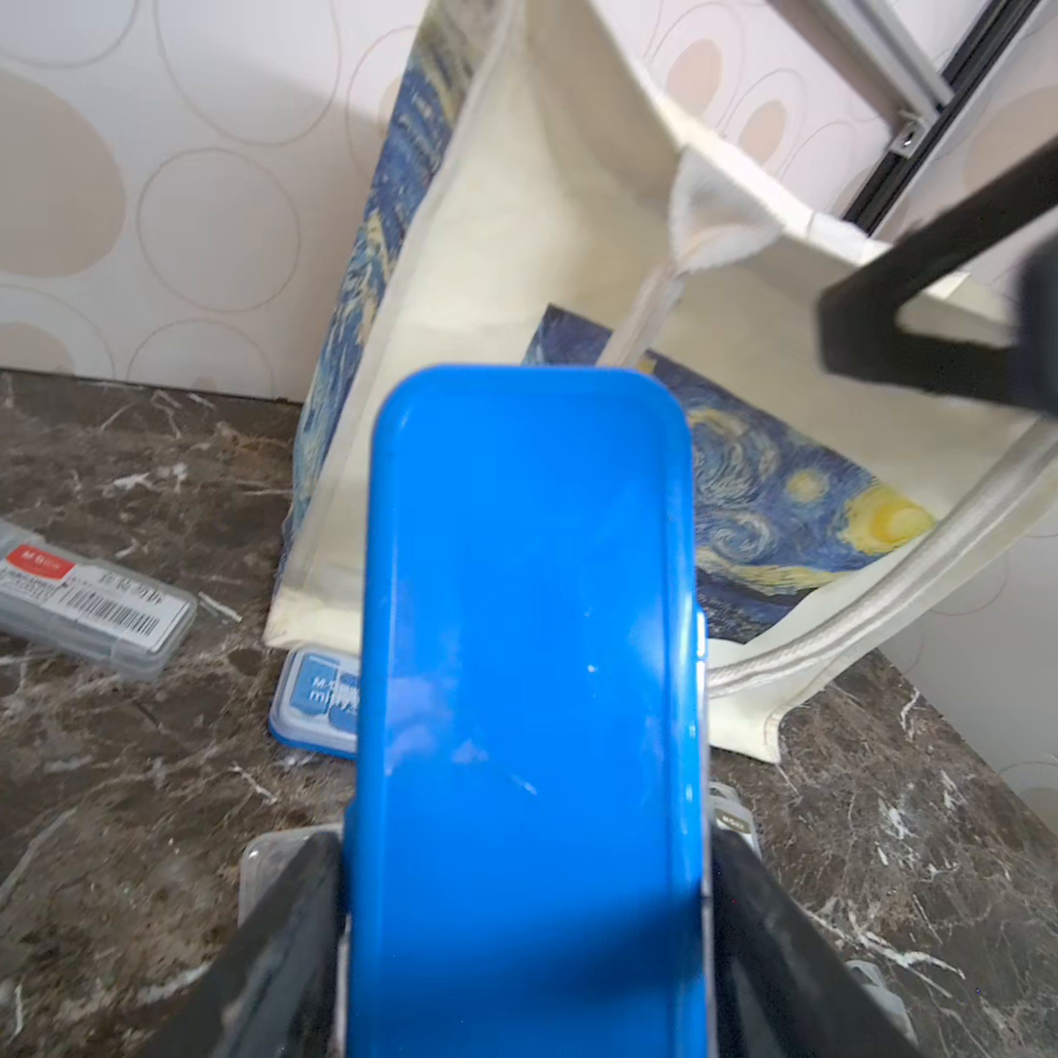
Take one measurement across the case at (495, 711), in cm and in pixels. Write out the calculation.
Physical size ≈ 4.8 cm
Edge pixels: (360, 711), (704, 711)
Apparent size = 704 - 360 = 344 px
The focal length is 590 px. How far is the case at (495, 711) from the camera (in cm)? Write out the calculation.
Depth = focal length × physical size / apparent size = 590 × 4.8 / 344 = 8.2 cm
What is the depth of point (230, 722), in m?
0.276
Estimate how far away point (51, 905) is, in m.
0.203
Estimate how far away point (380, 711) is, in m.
0.082
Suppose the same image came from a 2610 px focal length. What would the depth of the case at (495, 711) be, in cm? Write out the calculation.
Depth = focal length × physical size / apparent size = 2610 × 4.8 / 344 = 36.4 cm
